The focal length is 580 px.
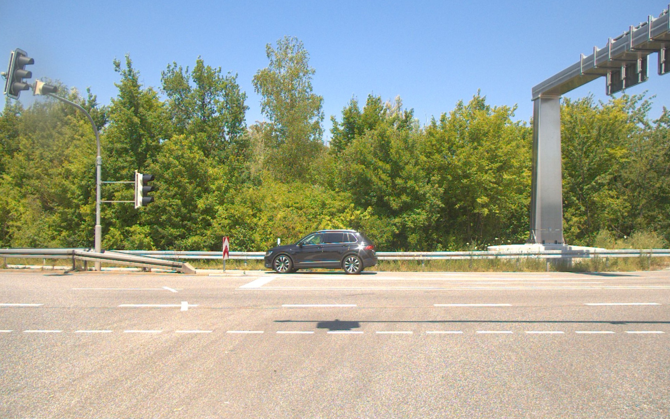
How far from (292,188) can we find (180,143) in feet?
23.1

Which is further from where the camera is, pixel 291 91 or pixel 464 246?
pixel 291 91

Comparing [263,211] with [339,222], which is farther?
[263,211]

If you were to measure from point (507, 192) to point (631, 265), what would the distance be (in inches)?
401

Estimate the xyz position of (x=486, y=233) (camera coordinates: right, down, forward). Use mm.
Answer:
(7735, 1162, 29313)

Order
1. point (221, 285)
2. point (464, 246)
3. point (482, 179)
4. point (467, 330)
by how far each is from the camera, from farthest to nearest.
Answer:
1. point (464, 246)
2. point (482, 179)
3. point (221, 285)
4. point (467, 330)

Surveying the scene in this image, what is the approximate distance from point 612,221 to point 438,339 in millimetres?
28490

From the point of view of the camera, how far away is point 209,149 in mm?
35909

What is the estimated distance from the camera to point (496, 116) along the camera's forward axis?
28003 mm

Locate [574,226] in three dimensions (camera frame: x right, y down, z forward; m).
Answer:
(12.65, 0.87, 30.37)

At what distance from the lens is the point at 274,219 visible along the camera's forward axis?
29358 mm

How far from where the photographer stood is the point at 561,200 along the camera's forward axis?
1262 inches

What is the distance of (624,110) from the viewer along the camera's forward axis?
34.6 m

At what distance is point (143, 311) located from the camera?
33.0 ft

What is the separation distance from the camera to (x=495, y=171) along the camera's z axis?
1072 inches

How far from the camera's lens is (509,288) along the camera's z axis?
14454mm

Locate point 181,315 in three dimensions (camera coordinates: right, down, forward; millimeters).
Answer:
(-2585, 1691, 9724)

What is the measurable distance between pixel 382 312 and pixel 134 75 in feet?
81.8

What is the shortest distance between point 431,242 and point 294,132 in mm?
12666

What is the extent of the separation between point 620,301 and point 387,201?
15601 millimetres

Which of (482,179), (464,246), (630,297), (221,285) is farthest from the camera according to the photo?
(464,246)

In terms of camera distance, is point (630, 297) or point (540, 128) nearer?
point (630, 297)

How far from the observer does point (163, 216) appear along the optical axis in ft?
91.8
